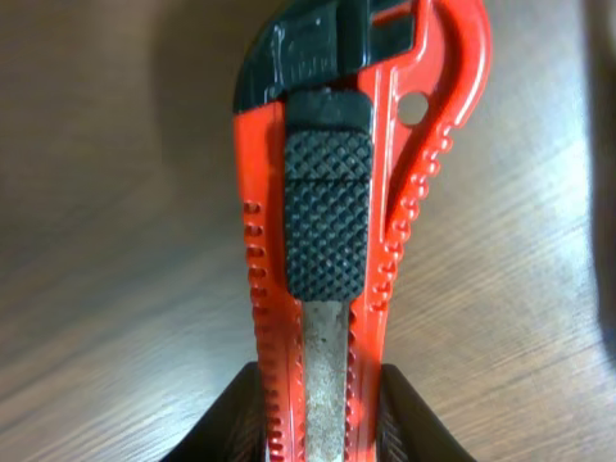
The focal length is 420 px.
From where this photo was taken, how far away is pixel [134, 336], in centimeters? 11.6 centimeters
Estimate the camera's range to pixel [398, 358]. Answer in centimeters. 11.3 centimeters
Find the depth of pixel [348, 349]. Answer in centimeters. 7.9 centimeters
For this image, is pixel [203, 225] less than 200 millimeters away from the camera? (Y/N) Y
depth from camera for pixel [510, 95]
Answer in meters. 0.084 meters
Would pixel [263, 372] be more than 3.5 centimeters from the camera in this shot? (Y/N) Y
